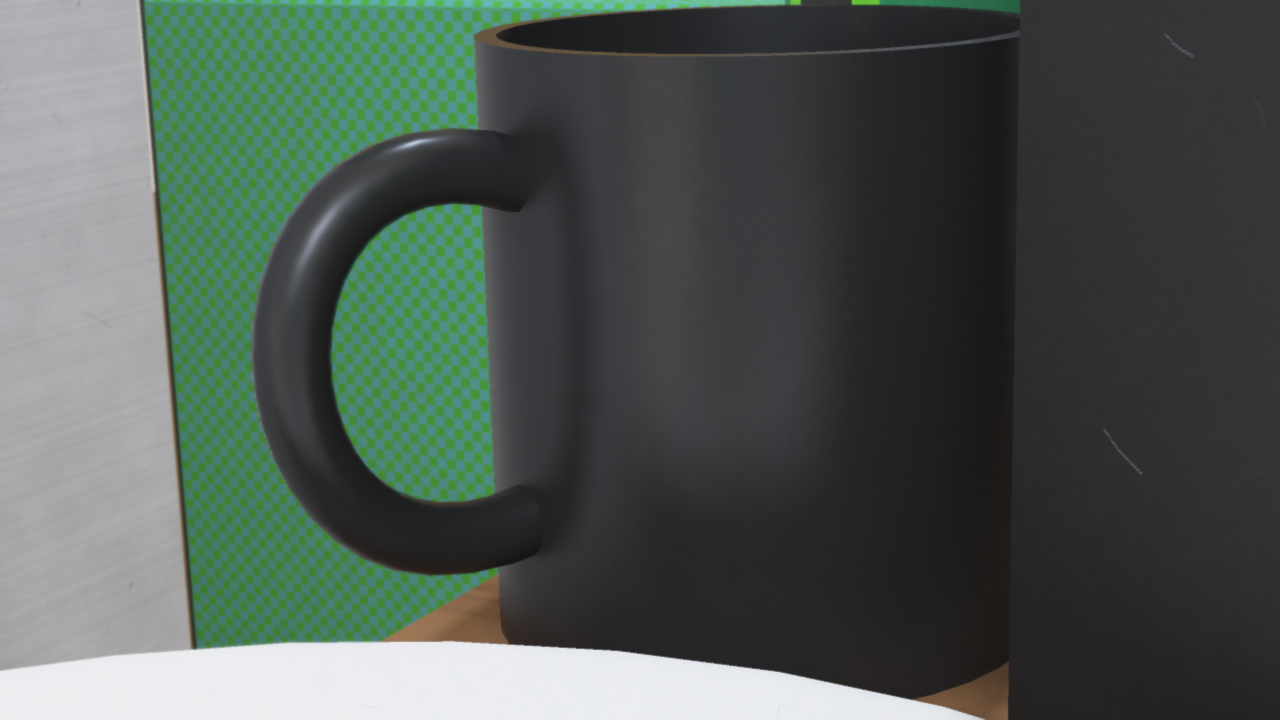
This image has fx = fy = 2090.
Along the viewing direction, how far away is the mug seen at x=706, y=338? 261 mm
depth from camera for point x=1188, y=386 215 mm
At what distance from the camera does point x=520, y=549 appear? 281 mm
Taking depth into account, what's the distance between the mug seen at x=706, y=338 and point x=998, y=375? 41 mm
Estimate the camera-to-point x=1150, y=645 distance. 225 mm
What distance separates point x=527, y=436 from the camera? 281 mm
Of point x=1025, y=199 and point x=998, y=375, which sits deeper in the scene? Point x=998, y=375
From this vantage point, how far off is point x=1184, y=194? 211 mm
